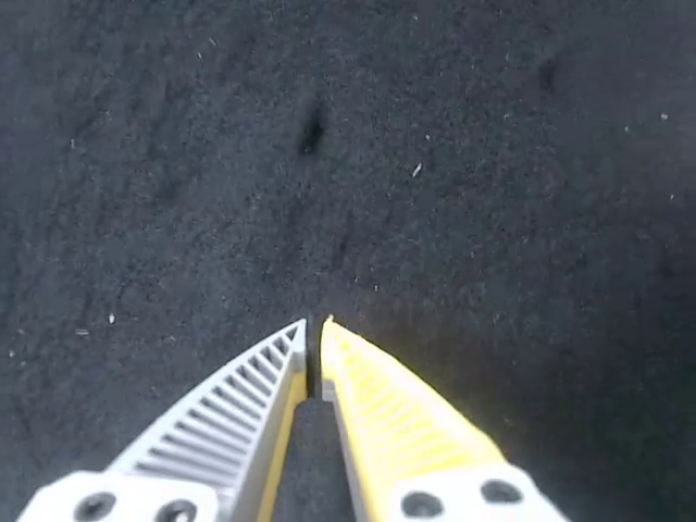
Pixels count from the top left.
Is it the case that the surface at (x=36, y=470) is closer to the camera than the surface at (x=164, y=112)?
Yes

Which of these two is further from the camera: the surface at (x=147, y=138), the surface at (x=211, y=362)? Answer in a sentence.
It would be the surface at (x=147, y=138).

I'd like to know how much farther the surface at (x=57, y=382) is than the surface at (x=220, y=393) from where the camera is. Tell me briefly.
Around 2.4 in, I think.

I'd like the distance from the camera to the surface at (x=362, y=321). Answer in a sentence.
Its depth is about 6.3 in.

